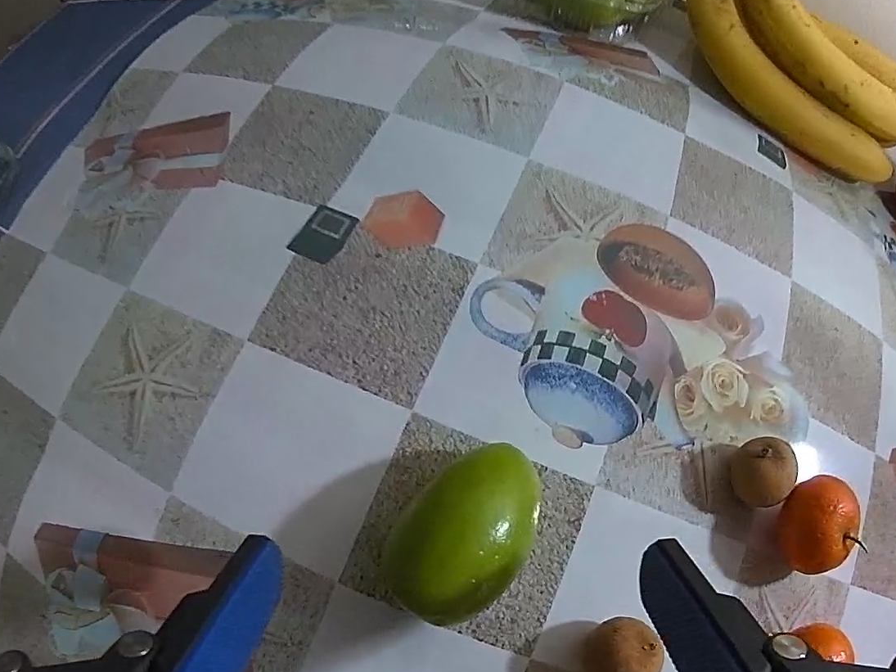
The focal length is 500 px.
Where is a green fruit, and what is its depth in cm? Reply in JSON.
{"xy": [464, 538], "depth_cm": 12.4}
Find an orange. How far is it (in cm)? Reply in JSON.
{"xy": [818, 520], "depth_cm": 13.6}
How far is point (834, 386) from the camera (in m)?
0.181
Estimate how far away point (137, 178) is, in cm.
19.1
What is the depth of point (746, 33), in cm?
19.9
